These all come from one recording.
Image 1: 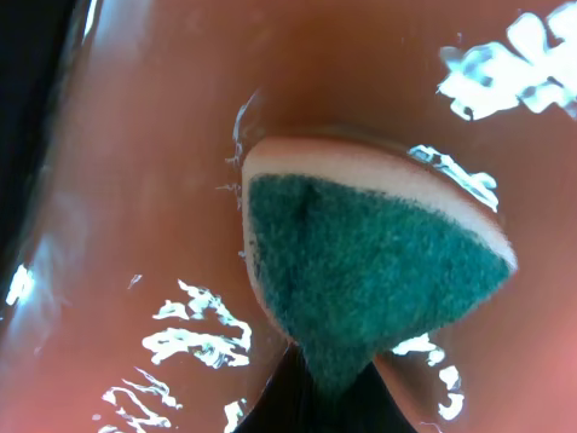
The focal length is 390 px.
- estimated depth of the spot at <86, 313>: 0.11 m
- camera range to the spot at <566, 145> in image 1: 0.08 m
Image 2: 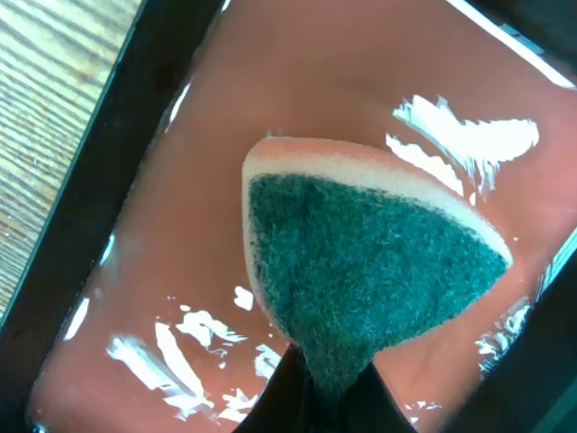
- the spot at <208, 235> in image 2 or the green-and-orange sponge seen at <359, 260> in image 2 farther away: The spot at <208, 235> in image 2
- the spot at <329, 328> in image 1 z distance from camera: 0.07 m
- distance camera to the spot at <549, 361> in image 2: 0.14 m
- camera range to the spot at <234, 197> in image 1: 0.09 m
